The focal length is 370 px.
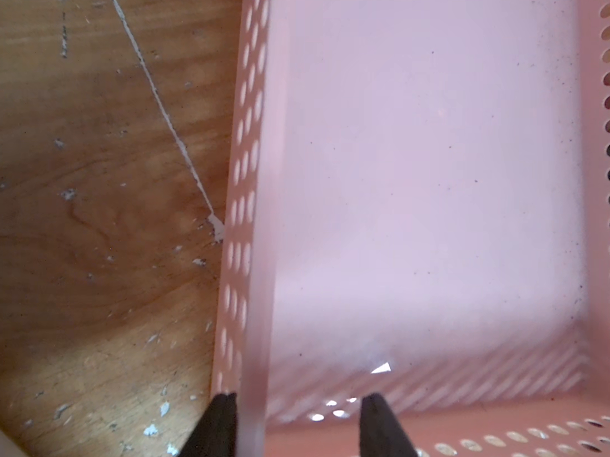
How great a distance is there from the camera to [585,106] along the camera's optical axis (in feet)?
0.794

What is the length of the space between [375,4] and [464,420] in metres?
0.206

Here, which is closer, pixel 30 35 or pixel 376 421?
pixel 376 421

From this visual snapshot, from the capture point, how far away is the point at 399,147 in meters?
0.191

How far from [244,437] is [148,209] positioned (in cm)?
9.8

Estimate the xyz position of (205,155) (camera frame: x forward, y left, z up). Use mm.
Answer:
(157, 43, 30)

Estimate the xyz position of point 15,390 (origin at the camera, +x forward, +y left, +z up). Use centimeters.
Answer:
(13.0, 10.1, -5.2)

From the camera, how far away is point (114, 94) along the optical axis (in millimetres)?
143

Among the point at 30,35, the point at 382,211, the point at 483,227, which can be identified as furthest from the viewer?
the point at 483,227

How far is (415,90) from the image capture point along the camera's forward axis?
0.195m

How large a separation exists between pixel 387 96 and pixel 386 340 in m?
0.114

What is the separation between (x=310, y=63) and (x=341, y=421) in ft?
0.519

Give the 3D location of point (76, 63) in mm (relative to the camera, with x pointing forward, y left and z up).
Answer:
(137, 89, 60)

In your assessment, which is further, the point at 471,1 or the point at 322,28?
the point at 471,1

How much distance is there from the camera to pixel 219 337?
0.471 ft

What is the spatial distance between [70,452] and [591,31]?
347mm

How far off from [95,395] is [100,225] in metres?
0.059

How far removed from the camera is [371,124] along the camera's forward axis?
18.5cm

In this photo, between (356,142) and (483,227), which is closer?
(356,142)

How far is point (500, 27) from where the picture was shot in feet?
0.722

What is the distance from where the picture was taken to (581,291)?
241 mm

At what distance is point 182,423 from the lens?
153 mm

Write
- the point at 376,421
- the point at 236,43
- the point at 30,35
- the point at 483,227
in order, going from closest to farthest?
the point at 376,421
the point at 30,35
the point at 236,43
the point at 483,227
